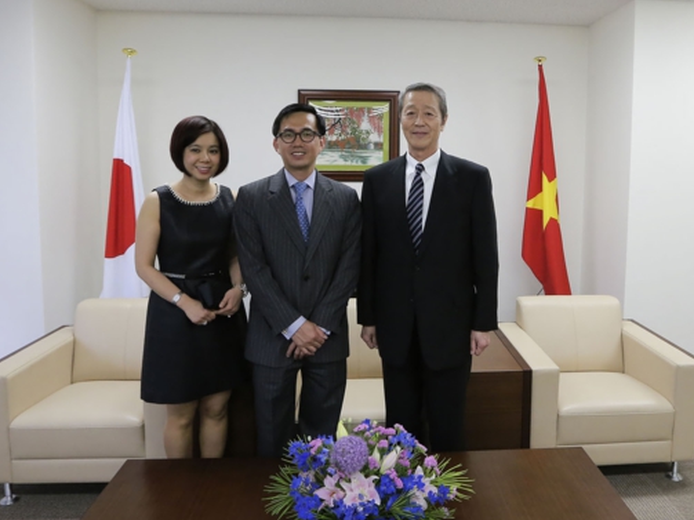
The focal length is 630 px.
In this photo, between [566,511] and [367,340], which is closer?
[566,511]

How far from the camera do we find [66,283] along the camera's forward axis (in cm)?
391

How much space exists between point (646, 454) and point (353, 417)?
1.36m

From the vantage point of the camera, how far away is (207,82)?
14.1 ft

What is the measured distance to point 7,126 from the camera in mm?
3514

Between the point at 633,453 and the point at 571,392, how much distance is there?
365mm

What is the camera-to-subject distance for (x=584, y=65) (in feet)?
15.0

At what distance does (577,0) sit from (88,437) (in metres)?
3.72

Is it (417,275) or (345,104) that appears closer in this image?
(417,275)

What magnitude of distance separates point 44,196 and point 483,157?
2941 mm

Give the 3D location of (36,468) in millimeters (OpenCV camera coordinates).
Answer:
(-1319, 885, 2612)

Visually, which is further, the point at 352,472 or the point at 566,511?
the point at 566,511

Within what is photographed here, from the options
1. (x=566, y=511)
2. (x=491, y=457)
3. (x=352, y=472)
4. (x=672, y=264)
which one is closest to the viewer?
(x=352, y=472)

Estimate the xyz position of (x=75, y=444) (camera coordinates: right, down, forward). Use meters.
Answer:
(-1.15, 0.78, 2.61)

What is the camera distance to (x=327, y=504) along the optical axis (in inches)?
58.1

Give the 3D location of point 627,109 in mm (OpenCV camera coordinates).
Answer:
(1785, -960, 4058)

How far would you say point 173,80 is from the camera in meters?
4.27

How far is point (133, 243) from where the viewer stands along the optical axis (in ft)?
13.1

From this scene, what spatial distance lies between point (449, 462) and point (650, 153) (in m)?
2.89

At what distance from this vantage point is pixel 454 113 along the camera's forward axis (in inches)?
176

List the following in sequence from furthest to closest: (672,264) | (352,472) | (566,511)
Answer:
(672,264), (566,511), (352,472)

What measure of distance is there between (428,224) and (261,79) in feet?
8.70

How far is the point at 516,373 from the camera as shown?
277 cm
